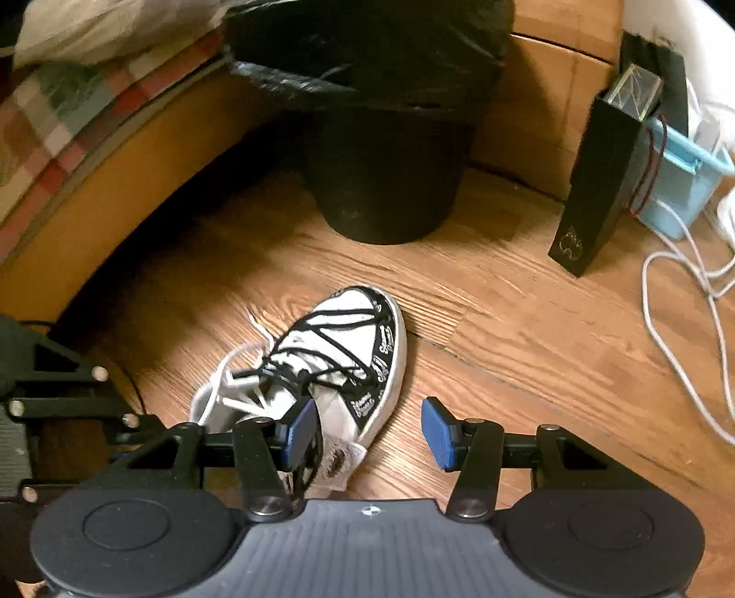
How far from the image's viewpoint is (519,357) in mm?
330

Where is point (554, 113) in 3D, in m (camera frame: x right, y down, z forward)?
(0.254, -0.288, 0.339)

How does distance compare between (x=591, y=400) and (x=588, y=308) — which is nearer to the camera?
(x=591, y=400)

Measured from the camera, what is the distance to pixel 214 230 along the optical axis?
49.0cm

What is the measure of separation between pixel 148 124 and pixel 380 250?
350 millimetres

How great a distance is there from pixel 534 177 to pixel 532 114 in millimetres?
107

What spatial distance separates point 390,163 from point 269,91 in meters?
0.14

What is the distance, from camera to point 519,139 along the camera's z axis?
1.338 feet

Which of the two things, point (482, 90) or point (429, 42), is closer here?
point (429, 42)

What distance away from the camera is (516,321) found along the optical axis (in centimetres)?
35.1

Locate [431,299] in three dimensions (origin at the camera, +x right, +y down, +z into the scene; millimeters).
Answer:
(74, -33, 379)

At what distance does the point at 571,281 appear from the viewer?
37.0cm

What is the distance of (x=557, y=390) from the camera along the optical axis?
0.31 m

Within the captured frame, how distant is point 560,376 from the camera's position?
1.026 feet

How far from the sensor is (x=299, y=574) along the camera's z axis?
40 millimetres

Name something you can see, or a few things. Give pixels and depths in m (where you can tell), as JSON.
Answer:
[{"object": "light blue container", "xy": [685, 184]}, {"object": "black bin", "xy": [381, 138], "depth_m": 0.275}, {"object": "black box", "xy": [602, 184], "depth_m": 0.260}, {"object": "white sneaker", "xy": [349, 341], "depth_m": 0.292}]

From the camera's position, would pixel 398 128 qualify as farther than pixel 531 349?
No

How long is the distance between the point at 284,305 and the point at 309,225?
138 mm
